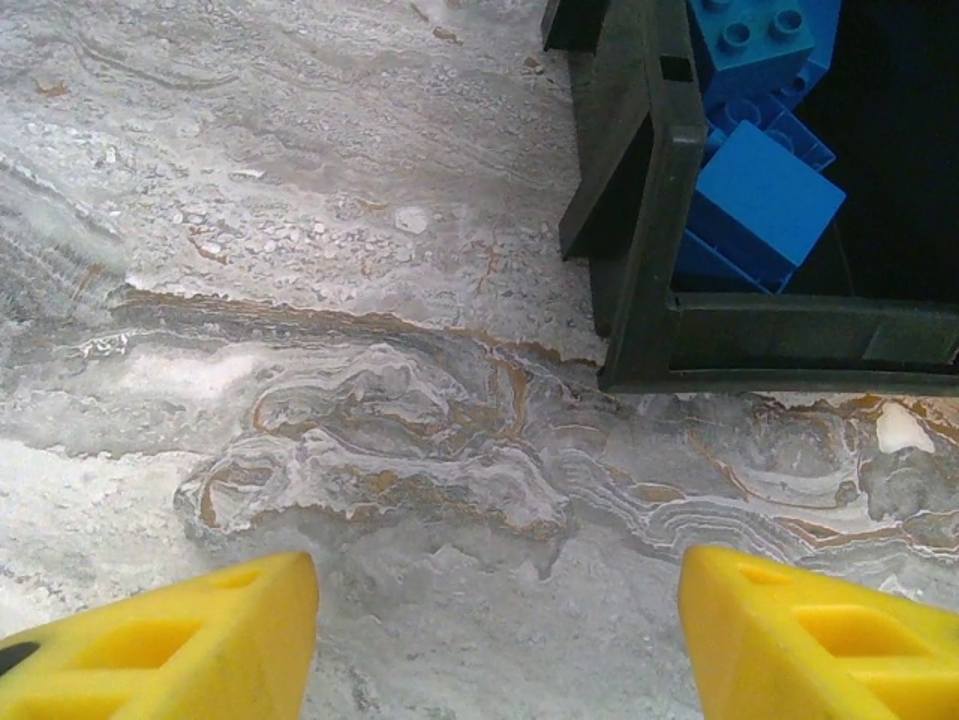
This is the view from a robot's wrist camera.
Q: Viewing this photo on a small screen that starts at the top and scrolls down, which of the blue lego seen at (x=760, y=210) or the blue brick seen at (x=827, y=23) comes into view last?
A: the blue lego
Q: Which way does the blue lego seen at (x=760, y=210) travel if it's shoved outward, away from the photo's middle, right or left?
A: right
